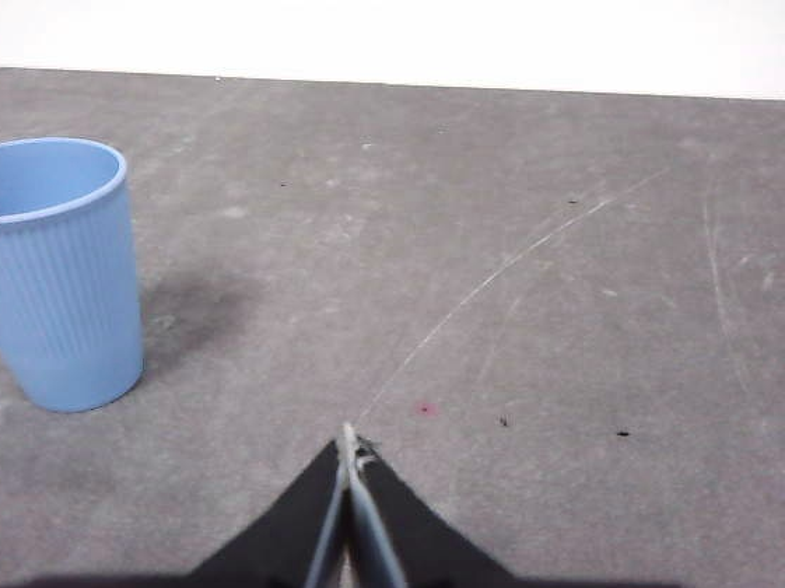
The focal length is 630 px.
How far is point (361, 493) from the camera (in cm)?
10.4
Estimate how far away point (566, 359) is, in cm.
32.4
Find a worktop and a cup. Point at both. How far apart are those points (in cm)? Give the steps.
Worktop: pixel (561, 280), depth ≈ 38.2 cm
Cup: pixel (37, 273), depth ≈ 24.1 cm
Gap across the image ≈ 24.7 cm
Depth gap = 38.2 - 24.1 = 14.1 cm
Total distance = √(gap across the image² + depth gap²) = √(24.7² + 14.1²) = 28.4 cm
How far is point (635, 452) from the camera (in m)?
0.273
